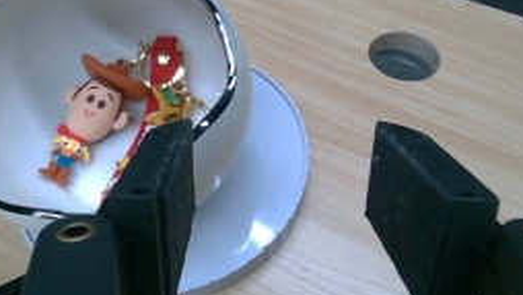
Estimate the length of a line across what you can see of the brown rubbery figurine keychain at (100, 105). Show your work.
True span: about 7.4 cm
Opposite edges: (62, 186), (121, 61)
Span in pixels = sqrt((121 - 62)^2 + (186 - 61)^2) = 138 px
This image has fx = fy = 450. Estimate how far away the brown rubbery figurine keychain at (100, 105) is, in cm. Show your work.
Depth = focal length * true span / span in pixels = 450 * 7.4 / 138 = 24.1 cm
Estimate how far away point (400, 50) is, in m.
0.34
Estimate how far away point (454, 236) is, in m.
0.07
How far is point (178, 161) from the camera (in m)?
0.09
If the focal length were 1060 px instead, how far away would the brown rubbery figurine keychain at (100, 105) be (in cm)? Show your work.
Depth = focal length * true span / span in pixels = 1060 * 7.4 / 138 = 56.8 cm
